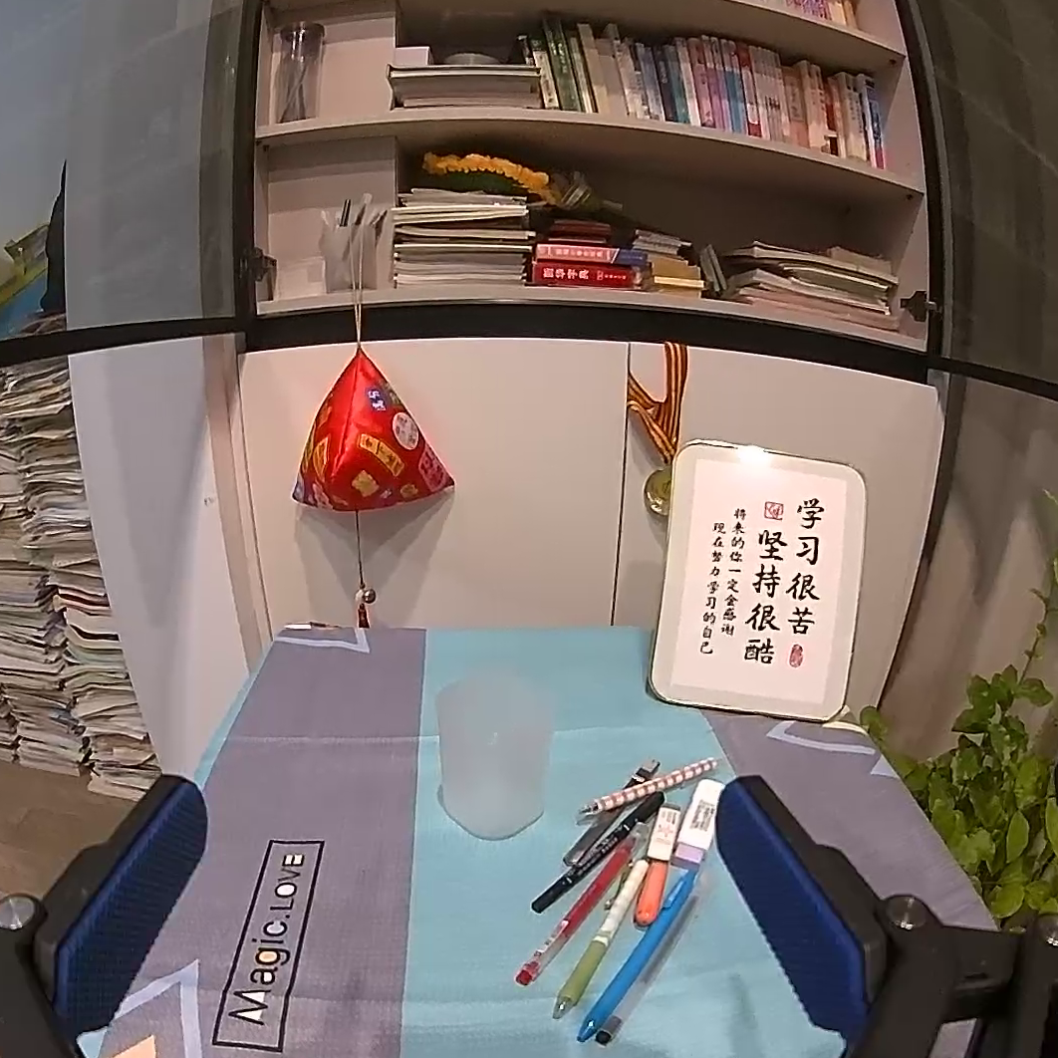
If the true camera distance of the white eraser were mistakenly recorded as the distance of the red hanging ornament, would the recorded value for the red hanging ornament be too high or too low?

too low

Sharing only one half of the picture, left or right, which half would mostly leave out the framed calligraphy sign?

left

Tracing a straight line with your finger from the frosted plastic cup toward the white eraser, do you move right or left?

right

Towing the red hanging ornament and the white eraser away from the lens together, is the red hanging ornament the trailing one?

no

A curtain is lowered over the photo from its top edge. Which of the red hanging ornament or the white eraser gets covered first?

the red hanging ornament

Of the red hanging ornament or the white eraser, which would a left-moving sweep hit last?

the red hanging ornament

